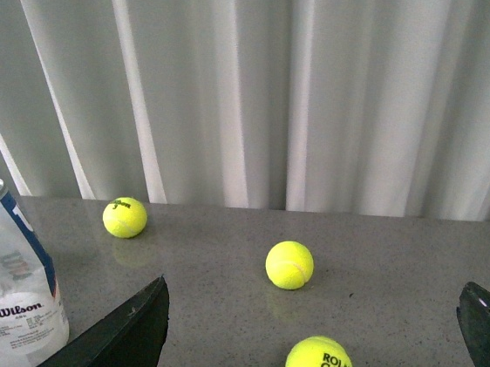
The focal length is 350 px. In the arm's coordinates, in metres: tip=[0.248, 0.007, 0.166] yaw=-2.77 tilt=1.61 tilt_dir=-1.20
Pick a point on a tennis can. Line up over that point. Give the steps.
Tennis can: pixel (26, 295)
Going straight down, the gripper lands: below the picture
Offset right in the picture ≈ -0.246 m
Offset up in the picture ≈ 0.169 m
Picture right, in the arm's axes = (cos(yaw), sin(yaw)) = (cos(-2.77), sin(-2.77)) = (-0.932, -0.363)
Picture up, in the arm's axes = (-sin(yaw), cos(yaw)) = (0.363, -0.932)
Move = offset right × picture right + offset up × picture up = -0.246 × (-0.932, -0.363) + 0.169 × (0.363, -0.932) = (0.291, -0.068) m
New position = tip + move = (0.248, 0.007) + (0.291, -0.068) = (0.539, -0.061) m
Length of the move = √(0.291² + (-0.068)²) = 0.299 m
Lined up before moving (within 0.02 m)? 0.299 ≥ 0.02, so no
